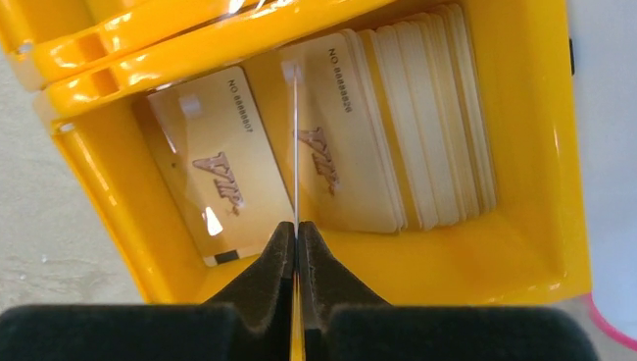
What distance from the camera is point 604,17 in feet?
0.477

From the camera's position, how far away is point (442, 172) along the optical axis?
0.567ft

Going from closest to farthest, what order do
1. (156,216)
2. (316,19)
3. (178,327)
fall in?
1. (178,327)
2. (316,19)
3. (156,216)

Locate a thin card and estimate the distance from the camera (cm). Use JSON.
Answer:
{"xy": [343, 139], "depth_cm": 17.5}

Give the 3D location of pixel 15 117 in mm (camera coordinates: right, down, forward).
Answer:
(-147, -31, 198)

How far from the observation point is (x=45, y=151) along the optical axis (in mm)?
204

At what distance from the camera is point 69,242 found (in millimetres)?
222

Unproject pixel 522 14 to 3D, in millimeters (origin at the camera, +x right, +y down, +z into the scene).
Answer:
(53, -43, 113)

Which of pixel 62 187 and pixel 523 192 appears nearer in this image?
pixel 523 192

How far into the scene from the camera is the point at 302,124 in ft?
0.596

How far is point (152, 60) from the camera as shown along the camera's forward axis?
0.113 m

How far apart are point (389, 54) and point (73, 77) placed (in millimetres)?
104

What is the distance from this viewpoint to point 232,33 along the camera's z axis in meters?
0.111

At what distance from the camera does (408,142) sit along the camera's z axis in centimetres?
16.8

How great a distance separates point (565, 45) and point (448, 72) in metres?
0.047

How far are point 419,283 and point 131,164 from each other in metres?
0.128

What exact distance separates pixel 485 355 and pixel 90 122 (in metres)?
0.169

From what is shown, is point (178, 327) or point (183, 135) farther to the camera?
point (183, 135)
